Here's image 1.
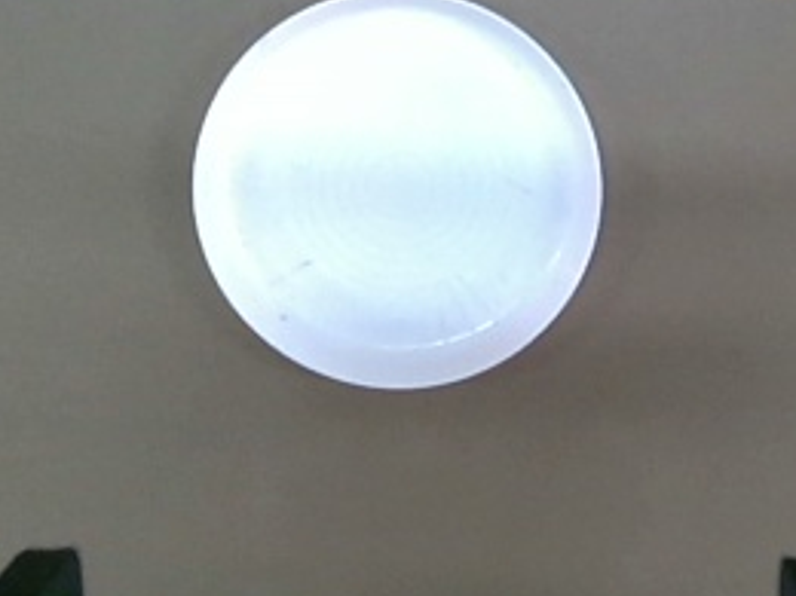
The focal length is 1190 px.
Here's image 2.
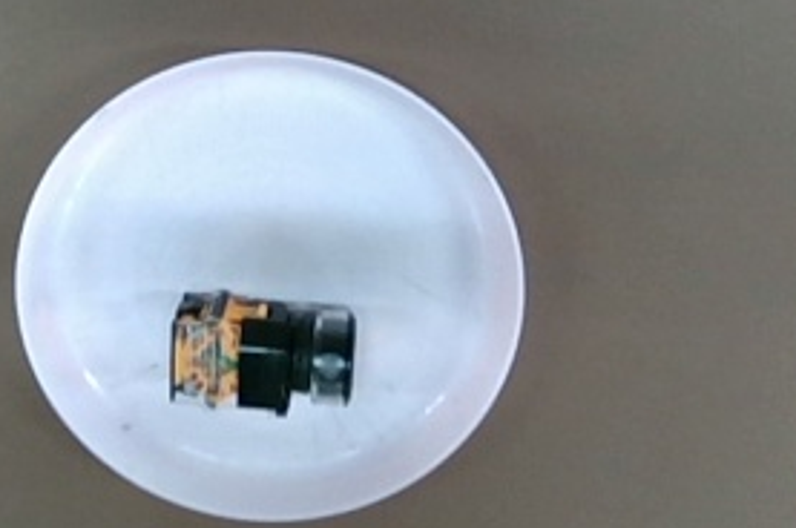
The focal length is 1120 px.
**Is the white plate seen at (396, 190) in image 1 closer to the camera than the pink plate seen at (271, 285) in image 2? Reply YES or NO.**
NO

